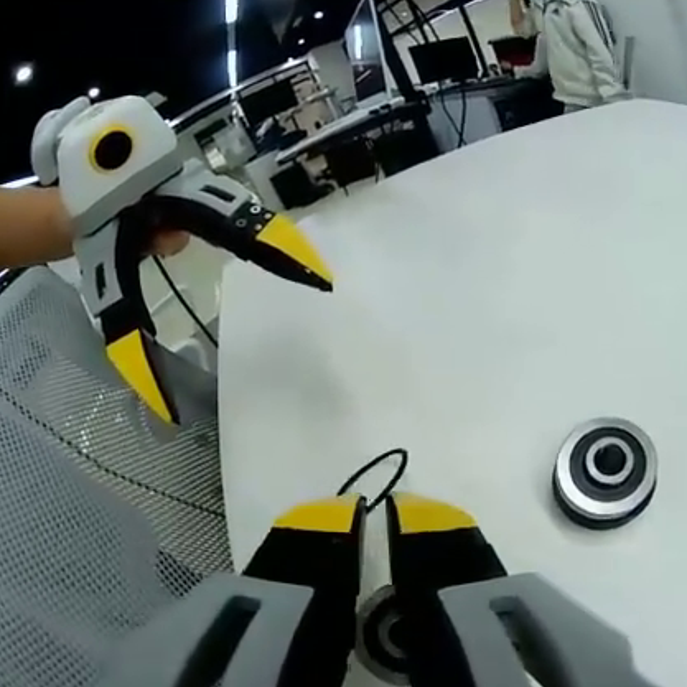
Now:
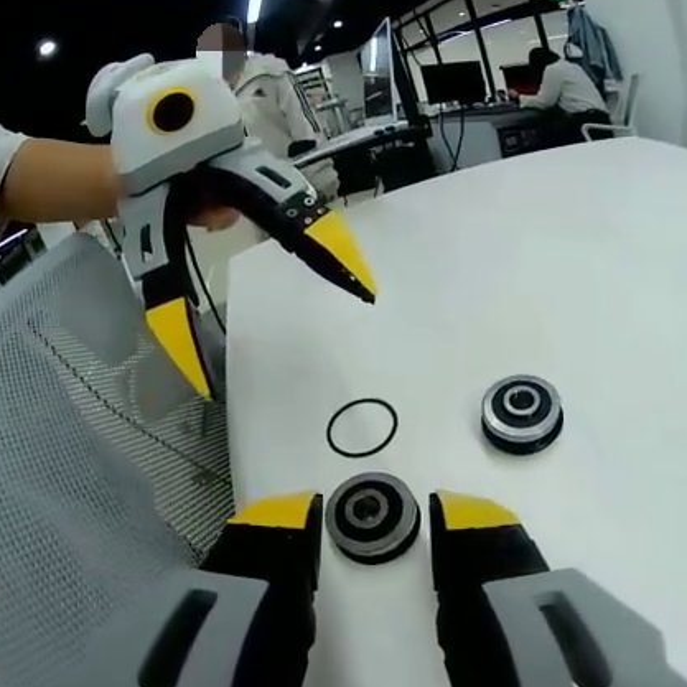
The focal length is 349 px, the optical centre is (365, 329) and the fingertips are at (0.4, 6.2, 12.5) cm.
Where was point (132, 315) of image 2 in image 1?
[95, 352]
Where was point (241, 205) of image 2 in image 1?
[189, 225]
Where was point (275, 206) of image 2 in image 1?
[225, 220]
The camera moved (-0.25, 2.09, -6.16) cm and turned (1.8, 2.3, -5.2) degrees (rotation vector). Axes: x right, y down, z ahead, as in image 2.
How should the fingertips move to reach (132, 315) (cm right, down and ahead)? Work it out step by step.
Match in image 1: (95, 352)
Lens distortion: too large to triangulate
Estimated depth ≈ 25.0 cm
Right of the camera ≈ -19.9 cm
Down from the camera ≈ -1.2 cm
From the fingertips = (right, down, depth) - fingertips = (-19.9, -1.2, 25.0) - (0.4, 6.2, 12.5) = (-20.3, -7.4, 12.5) cm
Between the fingers? no
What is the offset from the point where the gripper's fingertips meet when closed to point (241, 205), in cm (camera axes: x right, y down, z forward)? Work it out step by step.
Match in image 1: (189, 225)
Lens distortion: too large to triangulate
Estimated depth ≈ 18.1 cm
Right of the camera ≈ -7.1 cm
Down from the camera ≈ -7.1 cm
From the fingertips = (right, down, depth) - fingertips = (-7.1, -7.1, 18.1) - (0.4, 6.2, 12.5) = (-7.5, -13.3, 5.6) cm
Between the fingers? no
